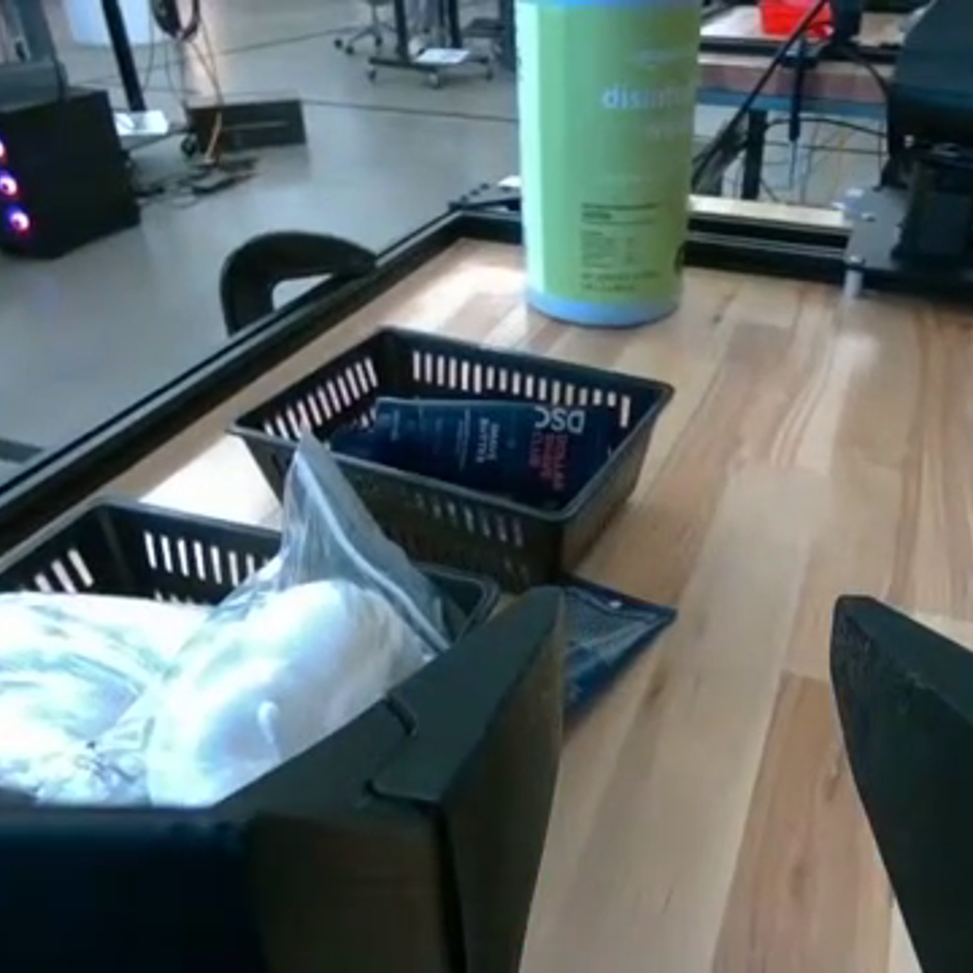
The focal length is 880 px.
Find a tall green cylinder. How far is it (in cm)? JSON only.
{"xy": [604, 50], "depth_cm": 47.1}
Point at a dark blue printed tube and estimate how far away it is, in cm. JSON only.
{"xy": [520, 450], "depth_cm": 37.8}
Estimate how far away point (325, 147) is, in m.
4.36
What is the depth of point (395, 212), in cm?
355.6
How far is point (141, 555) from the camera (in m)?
0.30
